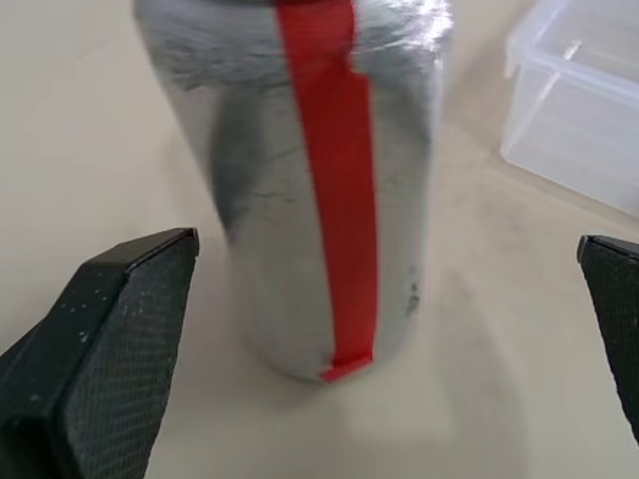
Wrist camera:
Input: How far from the camera would you say the spot at pixel x=494, y=263 is (cm)?
Output: approximately 16.2 centimetres
Input: If you stretched a string from the spot at pixel x=299, y=398 straight to the spot at pixel x=344, y=188, how long would it be (cm)?
Output: approximately 6.7 centimetres
Input: Of the two, the spot at pixel x=101, y=286 and the spot at pixel x=299, y=398, which one is farther back?
Output: the spot at pixel x=299, y=398
